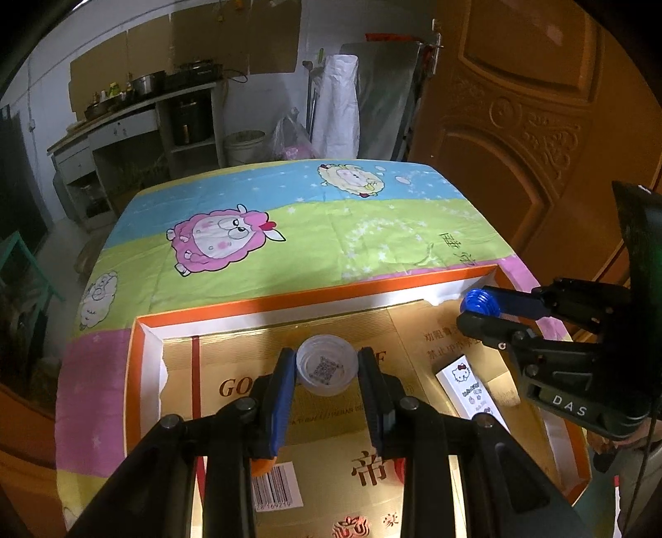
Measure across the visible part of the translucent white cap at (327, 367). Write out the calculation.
Real size ≈ 3.2 cm
Edges: (327, 334), (327, 397)
Size in the image = 397 - 334 = 63 px
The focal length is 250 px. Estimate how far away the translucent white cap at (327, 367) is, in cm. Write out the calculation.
Distance = focal length · real size / size in the image = 250 · 3.2 / 63 = 12.7 cm
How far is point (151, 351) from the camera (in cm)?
14.4
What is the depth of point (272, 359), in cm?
16.3
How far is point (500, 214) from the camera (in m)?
0.54
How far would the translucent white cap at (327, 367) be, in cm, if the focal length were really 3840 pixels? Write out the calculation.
Distance = focal length · real size / size in the image = 3840 · 3.2 / 63 = 195.0 cm
